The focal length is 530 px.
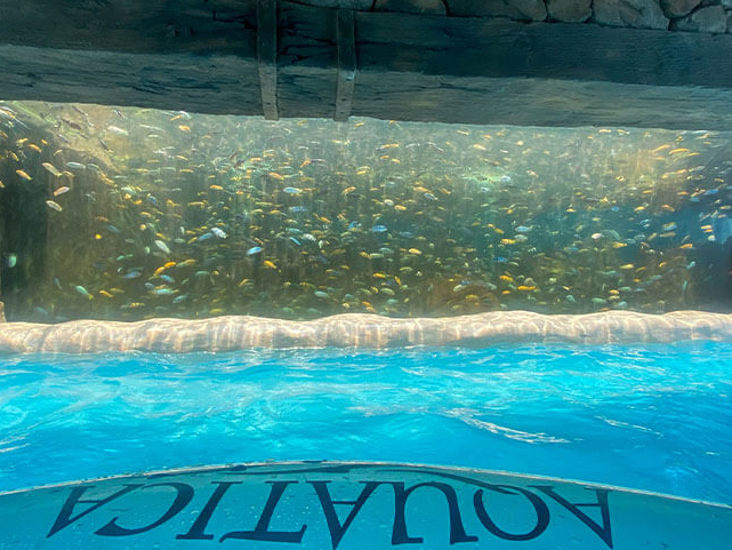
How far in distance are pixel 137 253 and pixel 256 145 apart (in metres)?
3.94

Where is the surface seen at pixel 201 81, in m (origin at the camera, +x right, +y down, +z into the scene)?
(-0.94, -1.10, 3.02)

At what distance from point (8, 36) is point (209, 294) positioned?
391 inches

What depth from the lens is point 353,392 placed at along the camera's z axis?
17.2 ft

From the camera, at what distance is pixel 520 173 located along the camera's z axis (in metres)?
14.5

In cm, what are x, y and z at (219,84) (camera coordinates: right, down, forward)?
(-85, -110, 305)

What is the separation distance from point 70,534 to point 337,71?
269 centimetres

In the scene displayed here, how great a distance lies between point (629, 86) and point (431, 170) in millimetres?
10643

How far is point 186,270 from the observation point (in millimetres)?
12173

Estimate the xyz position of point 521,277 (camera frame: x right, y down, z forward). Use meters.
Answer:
(4.07, 0.06, 13.86)

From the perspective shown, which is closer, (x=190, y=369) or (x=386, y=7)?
(x=386, y=7)

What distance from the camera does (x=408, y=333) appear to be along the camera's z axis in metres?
7.48

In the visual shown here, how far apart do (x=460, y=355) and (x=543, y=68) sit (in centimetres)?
472

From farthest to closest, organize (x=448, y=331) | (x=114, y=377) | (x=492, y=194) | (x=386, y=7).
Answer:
(x=492, y=194) > (x=448, y=331) > (x=114, y=377) > (x=386, y=7)

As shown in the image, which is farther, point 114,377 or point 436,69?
point 114,377

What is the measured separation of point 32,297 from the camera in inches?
393

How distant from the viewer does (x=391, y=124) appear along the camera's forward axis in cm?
1342

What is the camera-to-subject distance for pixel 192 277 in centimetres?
1220

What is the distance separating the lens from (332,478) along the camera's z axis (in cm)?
312

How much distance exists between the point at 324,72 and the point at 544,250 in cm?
1229

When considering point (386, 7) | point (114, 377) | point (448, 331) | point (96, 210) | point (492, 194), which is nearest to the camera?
point (386, 7)

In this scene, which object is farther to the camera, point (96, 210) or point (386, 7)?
point (96, 210)

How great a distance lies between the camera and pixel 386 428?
13.6ft
